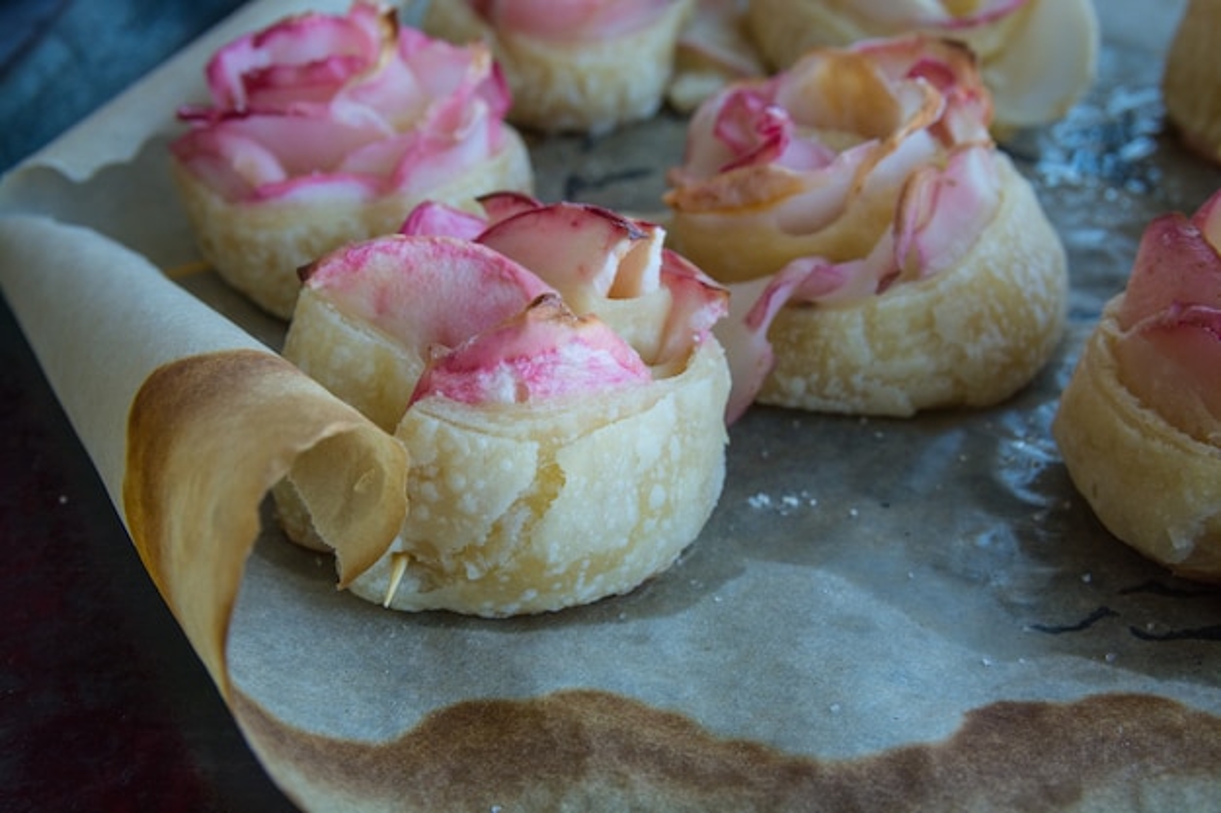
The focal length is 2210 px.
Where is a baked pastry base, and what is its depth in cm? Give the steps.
Position in the image: (549, 496)
Edges: (295, 539), (724, 437)
Size in pixels = √((724 − 295)² + (539 − 437)²) = 441 px
Physical size ≈ 7.2 cm
Distance from the camera = focal length × physical size / size in pixels = 2210 × 7.2 / 441 = 36.1 cm
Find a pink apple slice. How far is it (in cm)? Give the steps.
Position in the image: (398, 314)
Edges: (289, 359), (515, 264)
Size in pixels = √((515 − 289)² + (359 − 264)²) = 245 px
Physical size ≈ 4.2 cm
Distance from the camera = focal length × physical size / size in pixels = 2210 × 4.2 / 245 = 37.9 cm
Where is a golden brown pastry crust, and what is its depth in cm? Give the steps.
Position in the image: (315, 225)
Edges: (201, 252), (529, 174)
Size in pixels = √((529 − 201)² + (252 − 174)²) = 337 px
Physical size ≈ 6.8 cm
Distance from the camera = focal length × physical size / size in pixels = 2210 × 6.8 / 337 = 44.6 cm
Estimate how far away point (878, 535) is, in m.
0.395
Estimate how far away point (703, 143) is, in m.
0.447
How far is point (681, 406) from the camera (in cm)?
37.0
